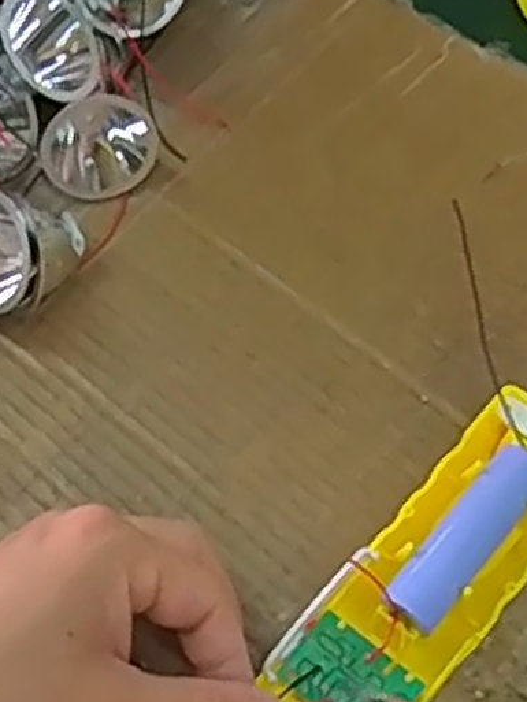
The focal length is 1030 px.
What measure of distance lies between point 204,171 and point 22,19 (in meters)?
0.09

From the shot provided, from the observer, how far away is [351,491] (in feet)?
1.13

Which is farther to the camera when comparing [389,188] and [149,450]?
[389,188]

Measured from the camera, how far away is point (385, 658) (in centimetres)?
29.4

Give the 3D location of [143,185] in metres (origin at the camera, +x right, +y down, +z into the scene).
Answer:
(-0.047, -0.064, 0.395)

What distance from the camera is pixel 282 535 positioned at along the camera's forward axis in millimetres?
337

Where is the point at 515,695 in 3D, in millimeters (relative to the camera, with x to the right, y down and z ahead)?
(75, 104, 314)

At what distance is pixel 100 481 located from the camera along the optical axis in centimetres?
34.9

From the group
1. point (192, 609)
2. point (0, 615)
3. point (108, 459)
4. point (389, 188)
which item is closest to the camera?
point (0, 615)

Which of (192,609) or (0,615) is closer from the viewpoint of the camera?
(0,615)

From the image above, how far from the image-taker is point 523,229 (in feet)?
1.24

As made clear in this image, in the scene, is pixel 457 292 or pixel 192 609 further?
pixel 457 292

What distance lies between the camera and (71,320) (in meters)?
0.37

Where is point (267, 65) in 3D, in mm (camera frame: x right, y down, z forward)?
(1, -114, 413)

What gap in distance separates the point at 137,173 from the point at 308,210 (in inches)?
2.60

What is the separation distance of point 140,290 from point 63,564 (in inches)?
5.68

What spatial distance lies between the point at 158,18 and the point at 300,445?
169 millimetres

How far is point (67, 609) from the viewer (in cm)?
24.9

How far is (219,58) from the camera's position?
1.363 feet

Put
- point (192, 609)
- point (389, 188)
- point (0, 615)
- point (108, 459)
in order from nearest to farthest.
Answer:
point (0, 615) < point (192, 609) < point (108, 459) < point (389, 188)

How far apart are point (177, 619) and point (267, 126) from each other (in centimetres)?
20.5

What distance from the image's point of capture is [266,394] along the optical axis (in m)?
0.36

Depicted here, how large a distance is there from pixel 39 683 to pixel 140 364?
0.480 feet
